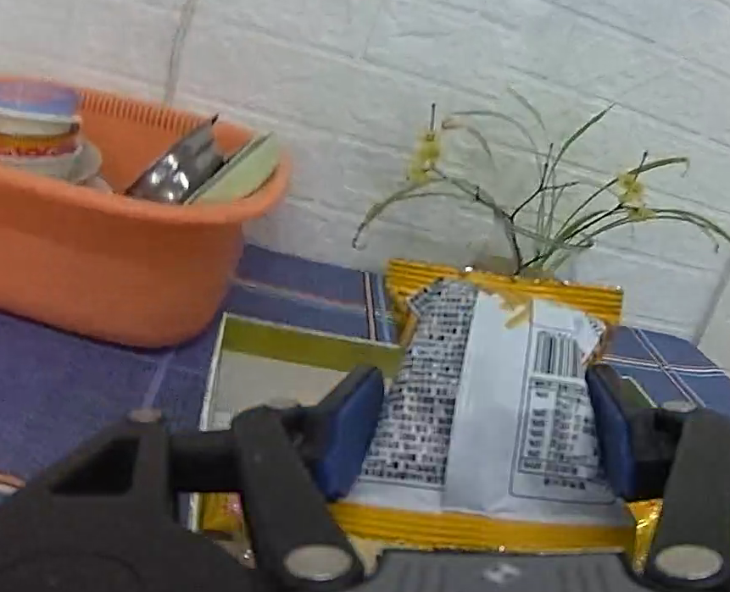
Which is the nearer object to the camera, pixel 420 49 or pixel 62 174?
pixel 62 174

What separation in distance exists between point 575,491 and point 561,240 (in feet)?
1.47

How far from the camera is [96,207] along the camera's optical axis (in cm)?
33.6

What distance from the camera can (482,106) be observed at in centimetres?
59.7

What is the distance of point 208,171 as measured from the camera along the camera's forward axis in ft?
1.36

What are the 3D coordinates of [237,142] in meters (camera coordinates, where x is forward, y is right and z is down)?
(0.570, -0.122, -0.138)

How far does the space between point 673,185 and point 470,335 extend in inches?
23.68

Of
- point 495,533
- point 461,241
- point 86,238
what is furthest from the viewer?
point 461,241

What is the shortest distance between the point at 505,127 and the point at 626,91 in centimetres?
13.7

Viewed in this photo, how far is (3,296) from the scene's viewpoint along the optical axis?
0.39 metres

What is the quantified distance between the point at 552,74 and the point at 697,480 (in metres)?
0.58

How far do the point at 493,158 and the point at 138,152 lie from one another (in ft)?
1.16

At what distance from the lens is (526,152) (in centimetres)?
61.1

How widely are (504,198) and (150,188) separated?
1.166ft

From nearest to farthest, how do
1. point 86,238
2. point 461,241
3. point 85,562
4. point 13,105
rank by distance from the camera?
1. point 85,562
2. point 86,238
3. point 13,105
4. point 461,241

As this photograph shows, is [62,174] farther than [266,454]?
Yes

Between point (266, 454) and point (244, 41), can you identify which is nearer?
point (266, 454)

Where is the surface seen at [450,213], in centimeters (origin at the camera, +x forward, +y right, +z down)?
(64.2, 8.8, -8.5)

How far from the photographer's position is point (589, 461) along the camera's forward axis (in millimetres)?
121

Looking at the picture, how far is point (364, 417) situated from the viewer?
5.12 inches

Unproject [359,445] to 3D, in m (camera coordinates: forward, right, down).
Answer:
(0.128, -0.002, 0.031)

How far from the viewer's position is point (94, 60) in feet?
1.86

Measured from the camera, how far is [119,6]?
0.55m
